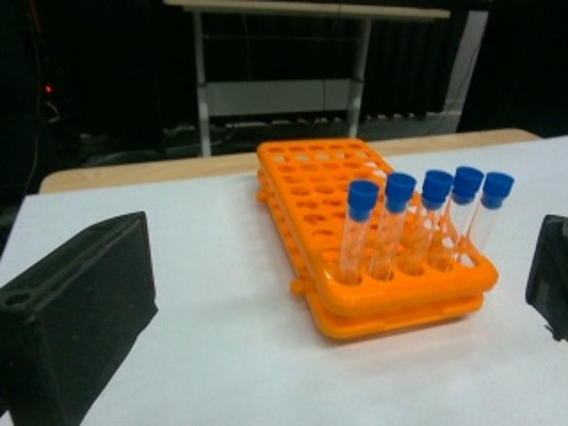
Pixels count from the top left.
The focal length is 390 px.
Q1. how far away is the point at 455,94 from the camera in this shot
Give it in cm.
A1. 259 cm

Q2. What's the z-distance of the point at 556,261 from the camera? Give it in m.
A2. 0.08 m

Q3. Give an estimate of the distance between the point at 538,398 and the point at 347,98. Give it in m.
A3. 1.84 m

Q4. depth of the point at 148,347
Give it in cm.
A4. 25 cm

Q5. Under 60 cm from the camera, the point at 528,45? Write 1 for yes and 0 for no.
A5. 0

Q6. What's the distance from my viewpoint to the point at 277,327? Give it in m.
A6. 0.27 m

